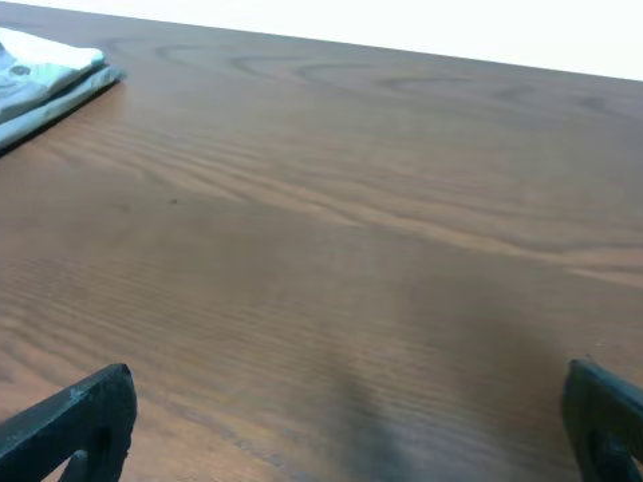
**Question:** Estimate how far the point at (x=300, y=54) lies from the point at (x=638, y=66) in the physical scene. (Unit: inches) Tell me briefly.
**Answer:** approx 16.3 inches

**Question:** So which is further, the point at (x=638, y=66) or the point at (x=520, y=193)? Answer in a sentence.
**Answer:** It's the point at (x=638, y=66).

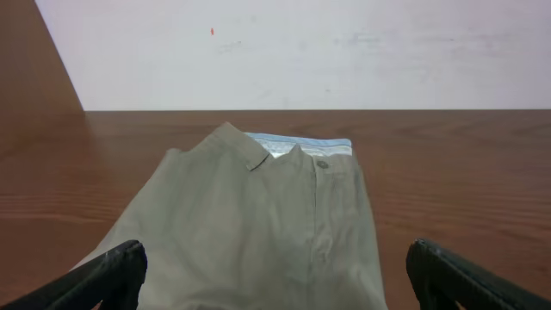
**Question:** Estimate how far the point at (x=295, y=117) lies from the point at (x=374, y=261) in the physical scene. (Unit: inches) Tell me briefly.
**Answer:** approx 14.4 inches

**Question:** So which is further, the point at (x=295, y=117) or the point at (x=249, y=227)? Answer in a sentence.
**Answer:** It's the point at (x=295, y=117).

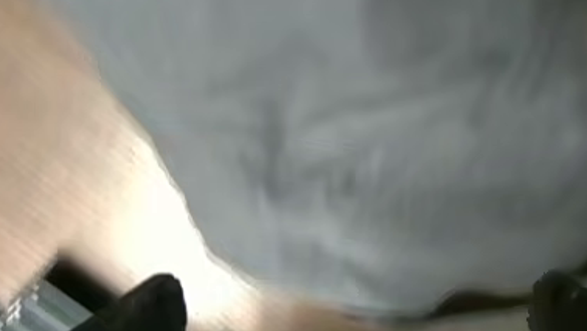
**Question:** Estimate how far the point at (x=258, y=191) lies from the point at (x=121, y=19) in the physical scene. (Unit: inches) Tell me briefly.
**Answer:** approx 4.6 inches

**Question:** So which is further, the point at (x=258, y=191) or the point at (x=483, y=5)? Answer in a sentence.
**Answer:** It's the point at (x=258, y=191).

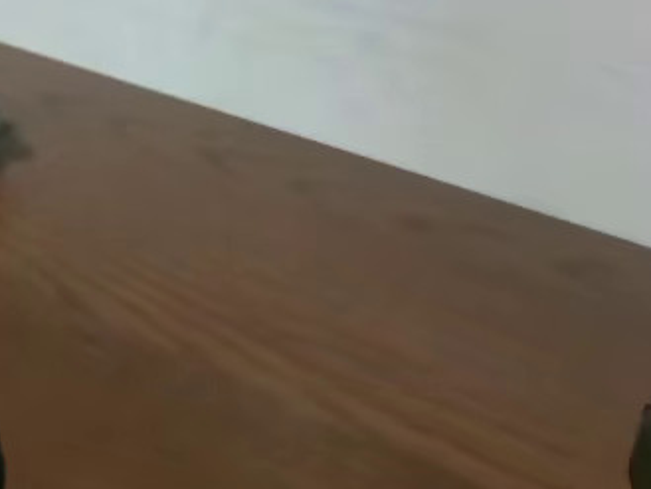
**Question:** Estimate how far the point at (x=606, y=179) lies from the point at (x=450, y=410) in the physical scene. (Unit: inches) Tell me briefly.
**Answer:** approx 12.1 inches

**Question:** So which is further, the point at (x=450, y=410) or the point at (x=224, y=484)? Answer in a sentence.
**Answer:** It's the point at (x=450, y=410).

